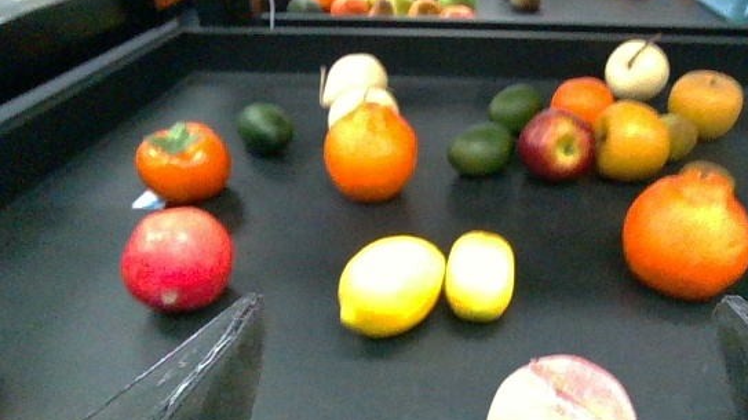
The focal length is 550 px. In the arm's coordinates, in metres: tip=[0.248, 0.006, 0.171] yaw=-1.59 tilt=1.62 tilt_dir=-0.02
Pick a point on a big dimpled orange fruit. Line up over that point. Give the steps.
Big dimpled orange fruit: pixel (688, 236)
Spot straight below the gripper: below the image
Offset right in the image ≈ 0.178 m
Offset up in the image ≈ 0.283 m
Image right, in the arm's axes = (cos(yaw), sin(yaw)) = (cos(-1.59), sin(-1.59)) = (-0.019, -1.000)
Image up, in the arm's axes = (-sin(yaw), cos(yaw)) = (1.000, -0.019)
Move = offset right × image right + offset up × image up = 0.178 × (-0.019, -1.000) + 0.283 × (1.000, -0.019) = (0.280, -0.183) m
Goal = tip + move = (0.248, 0.006) + (0.280, -0.183) = (0.528, -0.177) m
Length of the move = √(0.280² + (-0.183)²) = 0.334 m
Lined up to begin with (within 0.02 m)? 0.334 ≥ 0.02, so no
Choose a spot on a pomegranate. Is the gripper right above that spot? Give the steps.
Pomegranate: pixel (177, 258)
Spot straight below the gripper: below the image
Offset right in the image ≈ -0.214 m
Offset up in the image ≈ 0.265 m
Image right, in the arm's axes = (cos(yaw), sin(yaw)) = (cos(-1.59), sin(-1.59)) = (-0.019, -1.000)
Image up, in the arm's axes = (-sin(yaw), cos(yaw)) = (1.000, -0.019)
Move = offset right × image right + offset up × image up = -0.214 × (-0.019, -1.000) + 0.265 × (1.000, -0.019) = (0.269, 0.209) m
Goal = tip + move = (0.248, 0.006) + (0.269, 0.209) = (0.517, 0.215) m
Length of the move = √(0.269² + 0.209²) = 0.341 m
Lined up (within 0.02 m)? 0.341 ≥ 0.02, so no
